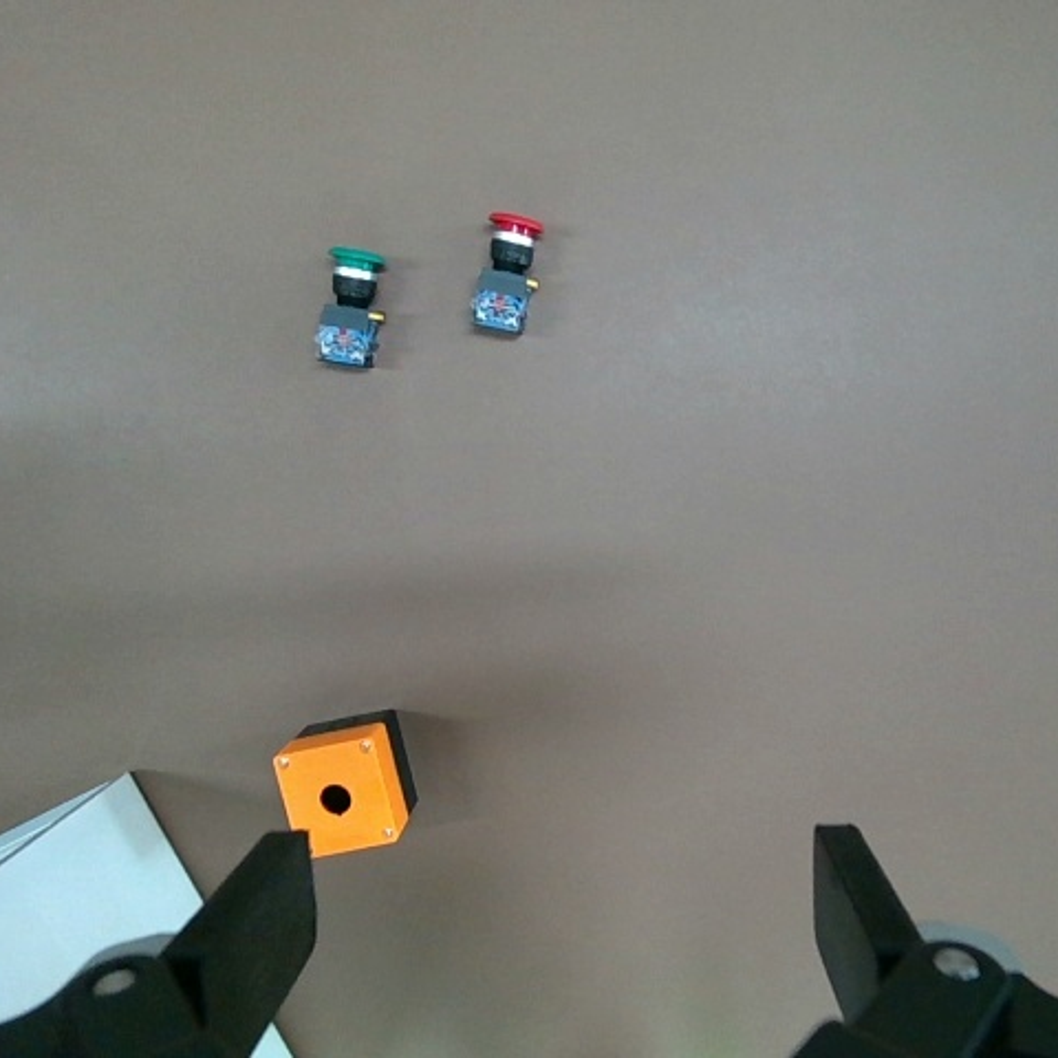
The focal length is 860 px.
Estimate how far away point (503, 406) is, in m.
0.621
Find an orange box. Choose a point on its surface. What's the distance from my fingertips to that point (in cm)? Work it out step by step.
Where the fingertips would meet: at (564, 842), depth ≈ 16.4 cm
Orange box: at (342, 772), depth ≈ 58.9 cm
Forward = object depth - fingertip depth = 58.9 - 16.4 = 42.5 cm
Right of the fingertips ≈ -18.1 cm
Down from the fingertips ≈ 10.7 cm
Straight-line distance = √(forward² + right² + down²) = √(42.5² + (-18.1)² + 10.7²) = 47.4 cm
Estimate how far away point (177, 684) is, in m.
0.644
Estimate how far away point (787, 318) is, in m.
0.614
